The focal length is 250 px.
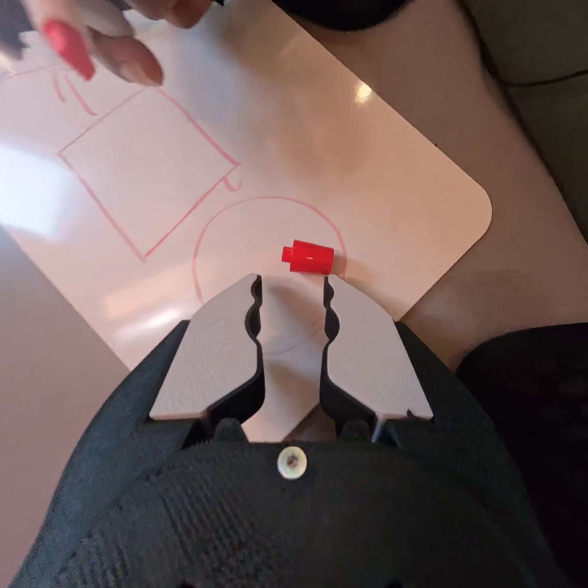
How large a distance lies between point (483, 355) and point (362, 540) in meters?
0.137

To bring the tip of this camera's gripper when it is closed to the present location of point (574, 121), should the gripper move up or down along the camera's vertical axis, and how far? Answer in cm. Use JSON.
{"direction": "up", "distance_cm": 8.4}

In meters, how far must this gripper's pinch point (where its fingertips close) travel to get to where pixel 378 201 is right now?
0.073

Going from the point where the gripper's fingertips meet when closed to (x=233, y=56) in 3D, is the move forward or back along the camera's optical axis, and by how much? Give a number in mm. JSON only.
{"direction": "forward", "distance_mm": 19}

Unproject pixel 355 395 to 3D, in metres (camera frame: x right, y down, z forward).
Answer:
(0.017, 0.028, 0.067)

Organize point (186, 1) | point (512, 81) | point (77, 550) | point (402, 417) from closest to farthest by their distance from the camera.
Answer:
point (77, 550), point (402, 417), point (186, 1), point (512, 81)

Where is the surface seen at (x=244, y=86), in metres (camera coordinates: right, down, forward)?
(-0.032, -0.136, 0.162)

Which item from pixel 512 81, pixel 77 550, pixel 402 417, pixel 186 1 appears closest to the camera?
pixel 77 550

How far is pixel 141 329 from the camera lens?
0.154 meters

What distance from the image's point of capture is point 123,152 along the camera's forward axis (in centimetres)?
16.2

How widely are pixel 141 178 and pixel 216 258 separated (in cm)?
7.3

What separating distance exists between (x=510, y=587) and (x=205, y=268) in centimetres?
15.9

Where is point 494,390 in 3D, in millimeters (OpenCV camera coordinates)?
(106, 51, 130)

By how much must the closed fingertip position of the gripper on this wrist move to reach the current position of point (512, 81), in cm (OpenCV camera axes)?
(13.3, -12.1, 0.6)

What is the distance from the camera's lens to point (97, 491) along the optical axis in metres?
0.049

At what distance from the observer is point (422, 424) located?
6.1 centimetres

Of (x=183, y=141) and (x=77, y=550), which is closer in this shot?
(x=77, y=550)

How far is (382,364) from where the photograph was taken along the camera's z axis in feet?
0.250

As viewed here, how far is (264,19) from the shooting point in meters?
0.164

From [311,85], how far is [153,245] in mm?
145

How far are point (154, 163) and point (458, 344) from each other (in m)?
0.222

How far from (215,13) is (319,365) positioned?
9.54 inches

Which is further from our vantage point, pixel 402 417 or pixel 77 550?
pixel 402 417

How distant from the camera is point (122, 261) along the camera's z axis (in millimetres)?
157

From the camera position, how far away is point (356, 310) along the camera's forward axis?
0.099 meters

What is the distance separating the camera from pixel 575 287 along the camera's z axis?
147mm

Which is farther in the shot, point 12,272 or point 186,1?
point 12,272
